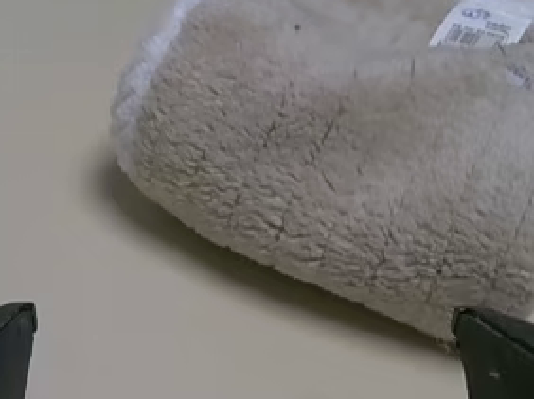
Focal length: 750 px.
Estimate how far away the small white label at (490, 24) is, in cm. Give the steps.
True span ≈ 3.0 cm
Edge pixels: (442, 24), (529, 24)
Span in pixels = 529 − 442 = 87 px
Distance from the camera = focal length × true span ÷ span in pixels = 750 × 3.0 ÷ 87 = 25.9 cm
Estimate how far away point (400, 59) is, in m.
0.20
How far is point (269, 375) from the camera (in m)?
0.18
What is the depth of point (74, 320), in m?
0.19
